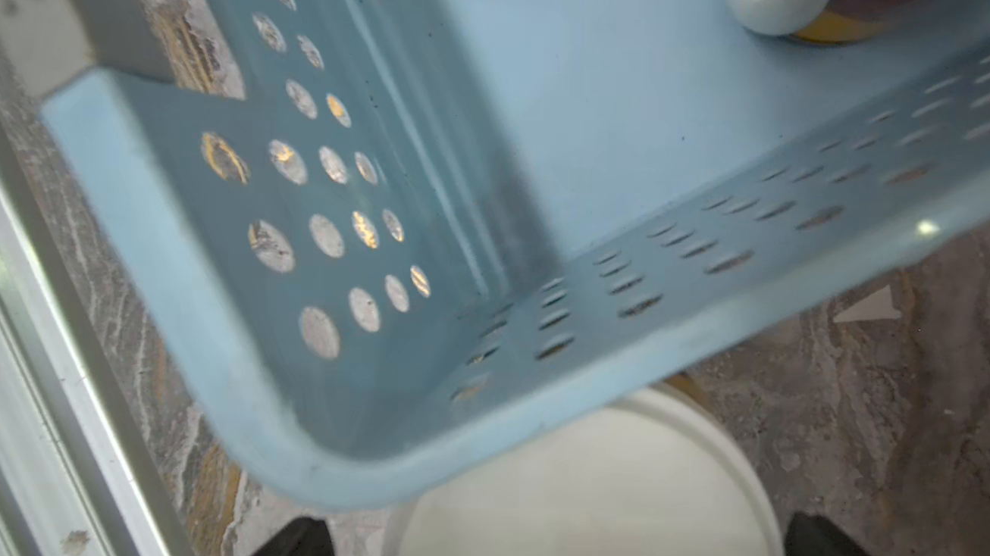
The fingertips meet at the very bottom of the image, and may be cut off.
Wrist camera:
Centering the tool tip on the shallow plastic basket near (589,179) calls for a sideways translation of 0.5 cm right.
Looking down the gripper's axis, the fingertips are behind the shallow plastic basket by 7.7 cm.
